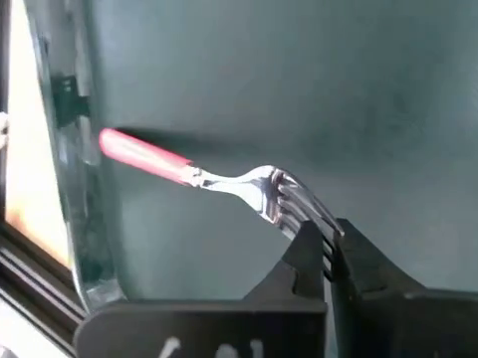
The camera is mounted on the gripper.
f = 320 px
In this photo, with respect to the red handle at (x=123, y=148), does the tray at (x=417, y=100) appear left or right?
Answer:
right
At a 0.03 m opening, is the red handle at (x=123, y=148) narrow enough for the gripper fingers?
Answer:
yep
